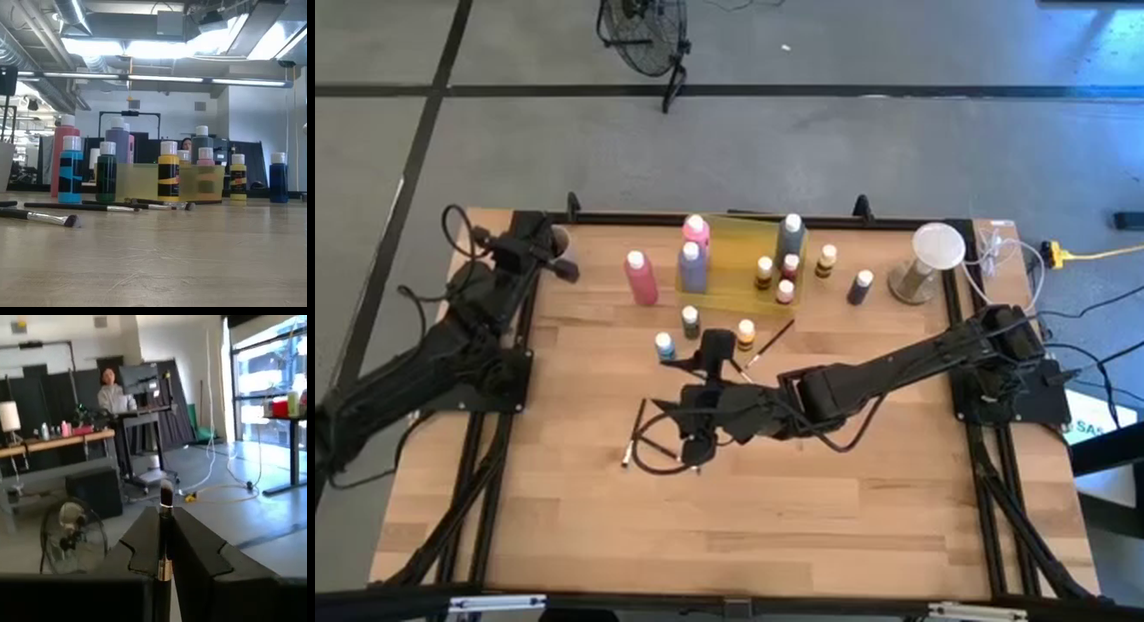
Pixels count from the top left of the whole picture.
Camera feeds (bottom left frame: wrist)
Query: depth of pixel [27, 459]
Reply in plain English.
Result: 2.55 m, roughly.
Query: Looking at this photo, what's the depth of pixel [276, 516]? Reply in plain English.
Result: 2.37 m or so.
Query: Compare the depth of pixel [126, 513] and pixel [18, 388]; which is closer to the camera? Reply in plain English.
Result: Pixel [126, 513], by the look of it.
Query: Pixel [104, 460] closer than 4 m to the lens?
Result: yes
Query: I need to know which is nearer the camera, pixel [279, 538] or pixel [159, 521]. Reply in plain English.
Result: Going with pixel [159, 521].
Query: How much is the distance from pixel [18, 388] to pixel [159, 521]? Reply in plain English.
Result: The distance is about 4.28 m.
